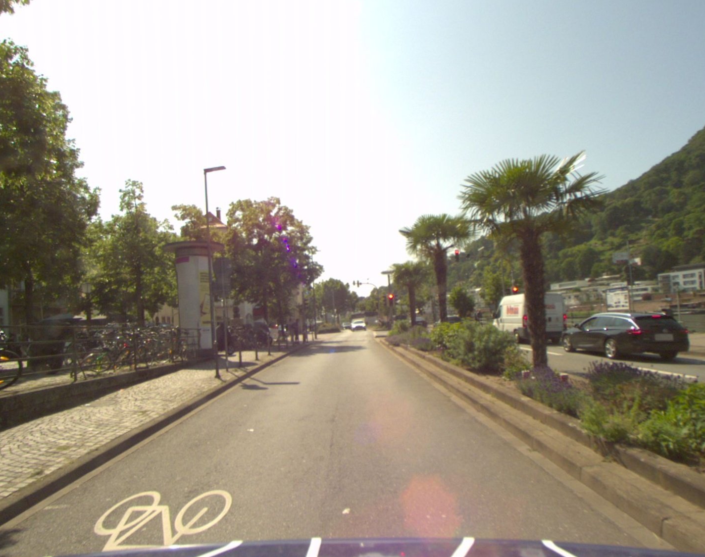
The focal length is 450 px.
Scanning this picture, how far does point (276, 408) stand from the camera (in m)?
8.06

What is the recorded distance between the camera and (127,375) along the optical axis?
35.5 feet

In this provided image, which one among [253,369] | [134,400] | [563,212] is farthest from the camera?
[253,369]

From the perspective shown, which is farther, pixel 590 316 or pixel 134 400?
pixel 590 316

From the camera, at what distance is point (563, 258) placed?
7.59 m

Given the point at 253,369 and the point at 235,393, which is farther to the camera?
the point at 253,369

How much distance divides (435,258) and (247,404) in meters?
8.28

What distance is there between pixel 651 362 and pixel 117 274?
23.9 metres

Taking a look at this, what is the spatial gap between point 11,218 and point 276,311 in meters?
19.9

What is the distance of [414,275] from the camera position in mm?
22429

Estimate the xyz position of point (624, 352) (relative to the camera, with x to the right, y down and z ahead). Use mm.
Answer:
(8069, 2292, 14144)

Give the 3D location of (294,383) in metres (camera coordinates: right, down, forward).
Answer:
(-1.51, 2.66, 11.06)

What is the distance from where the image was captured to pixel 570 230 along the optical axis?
300 inches

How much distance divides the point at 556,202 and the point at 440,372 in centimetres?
510

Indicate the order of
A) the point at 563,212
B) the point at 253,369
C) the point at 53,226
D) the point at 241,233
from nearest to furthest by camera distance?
the point at 563,212 < the point at 253,369 < the point at 53,226 < the point at 241,233

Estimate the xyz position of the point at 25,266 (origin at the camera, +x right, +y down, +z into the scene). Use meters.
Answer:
(-11.06, -0.41, 14.37)

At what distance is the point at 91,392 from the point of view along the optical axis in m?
8.09

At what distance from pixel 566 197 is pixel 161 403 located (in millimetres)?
7842

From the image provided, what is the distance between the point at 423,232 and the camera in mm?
14359

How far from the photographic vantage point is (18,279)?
12763 mm

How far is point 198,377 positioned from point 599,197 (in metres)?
9.88

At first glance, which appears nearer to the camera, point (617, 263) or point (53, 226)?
point (53, 226)

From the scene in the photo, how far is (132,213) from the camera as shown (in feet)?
78.4
